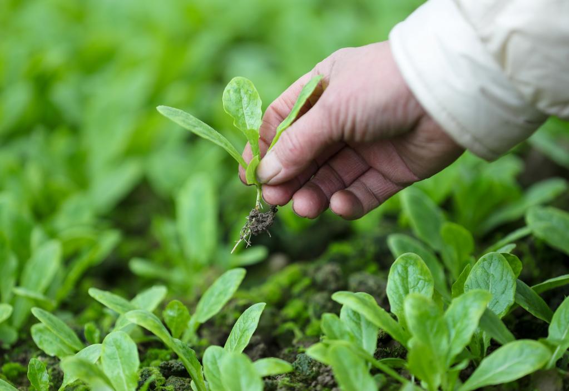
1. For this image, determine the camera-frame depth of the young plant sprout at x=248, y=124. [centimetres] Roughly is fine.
52 centimetres.
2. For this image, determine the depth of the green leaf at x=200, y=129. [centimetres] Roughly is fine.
50 centimetres.
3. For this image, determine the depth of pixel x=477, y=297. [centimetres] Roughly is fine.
46 centimetres.
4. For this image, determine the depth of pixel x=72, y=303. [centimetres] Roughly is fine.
68 centimetres.
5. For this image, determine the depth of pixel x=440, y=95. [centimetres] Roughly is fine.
47 centimetres.
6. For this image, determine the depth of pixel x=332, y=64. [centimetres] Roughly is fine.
51 centimetres.
